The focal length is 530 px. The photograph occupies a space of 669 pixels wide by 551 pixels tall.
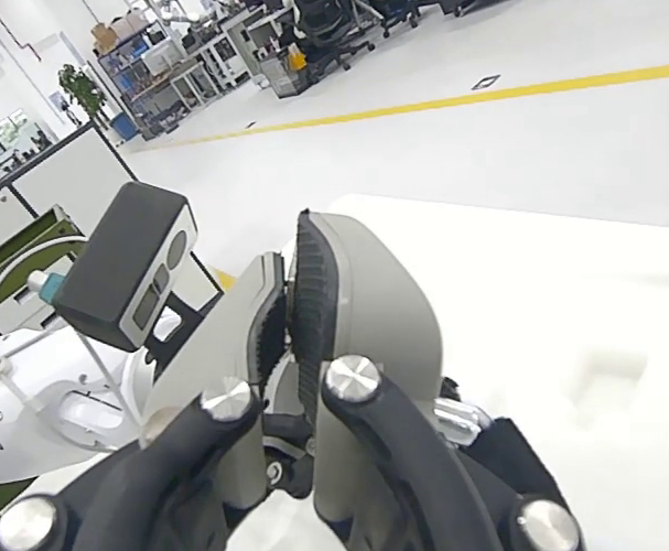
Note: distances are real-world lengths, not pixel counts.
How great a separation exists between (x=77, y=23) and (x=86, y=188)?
16.209 ft

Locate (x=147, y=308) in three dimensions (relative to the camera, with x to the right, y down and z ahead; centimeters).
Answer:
(-8.6, 1.5, 23.2)

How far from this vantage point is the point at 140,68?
6.172m

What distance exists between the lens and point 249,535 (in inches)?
15.91

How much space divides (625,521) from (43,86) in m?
7.896

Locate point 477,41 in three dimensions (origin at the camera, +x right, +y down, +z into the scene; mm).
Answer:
(877, -1475, 3309)

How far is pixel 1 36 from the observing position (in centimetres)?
634.5

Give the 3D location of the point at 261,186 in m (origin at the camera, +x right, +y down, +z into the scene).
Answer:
(-0.498, -0.543, 3.276)

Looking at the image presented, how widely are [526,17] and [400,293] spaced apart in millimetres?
3638

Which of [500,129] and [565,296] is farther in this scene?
[500,129]

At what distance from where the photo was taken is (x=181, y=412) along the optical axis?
8.1cm

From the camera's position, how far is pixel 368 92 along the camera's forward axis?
146.35 inches

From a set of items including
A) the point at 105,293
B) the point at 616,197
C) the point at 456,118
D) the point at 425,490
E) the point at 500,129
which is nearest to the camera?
the point at 425,490

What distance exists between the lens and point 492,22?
11.454ft

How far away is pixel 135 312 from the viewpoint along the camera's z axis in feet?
0.730

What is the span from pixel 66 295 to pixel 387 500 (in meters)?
0.180

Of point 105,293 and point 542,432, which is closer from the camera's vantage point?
point 105,293

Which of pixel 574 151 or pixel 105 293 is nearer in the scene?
pixel 105 293

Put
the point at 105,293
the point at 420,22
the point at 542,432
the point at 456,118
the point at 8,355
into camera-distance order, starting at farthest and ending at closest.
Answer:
the point at 420,22
the point at 456,118
the point at 8,355
the point at 542,432
the point at 105,293

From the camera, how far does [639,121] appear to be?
1715 millimetres

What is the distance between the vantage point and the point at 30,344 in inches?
13.91

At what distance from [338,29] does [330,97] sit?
955 millimetres

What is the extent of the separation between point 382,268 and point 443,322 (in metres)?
0.371
